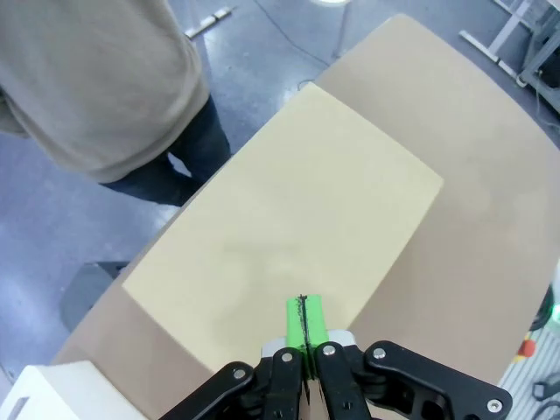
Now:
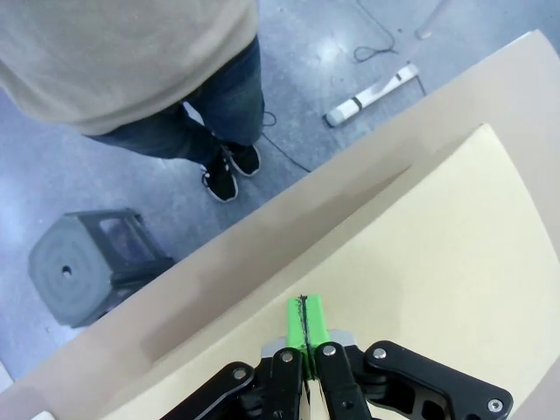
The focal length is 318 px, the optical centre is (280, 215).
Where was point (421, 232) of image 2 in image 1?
[274, 141]
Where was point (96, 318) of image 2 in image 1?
hidden
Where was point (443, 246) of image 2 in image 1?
[289, 145]
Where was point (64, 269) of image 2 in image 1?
[89, 308]
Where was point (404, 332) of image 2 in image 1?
[278, 190]
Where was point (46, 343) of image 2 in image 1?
hidden
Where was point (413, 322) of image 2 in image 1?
[282, 184]
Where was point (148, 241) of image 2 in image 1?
hidden
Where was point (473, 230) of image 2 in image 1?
[307, 134]
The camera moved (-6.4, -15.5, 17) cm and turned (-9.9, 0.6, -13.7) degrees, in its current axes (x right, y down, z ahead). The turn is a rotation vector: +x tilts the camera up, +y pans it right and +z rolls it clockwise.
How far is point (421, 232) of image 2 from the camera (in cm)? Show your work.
Same point in image 1: (274, 141)
Lens distortion: too large to triangulate
Depth by eye ~ 17.1 cm
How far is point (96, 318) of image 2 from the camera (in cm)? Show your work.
Same point in image 1: hidden, so can't triangulate
Depth by eye ~ 78.1 cm
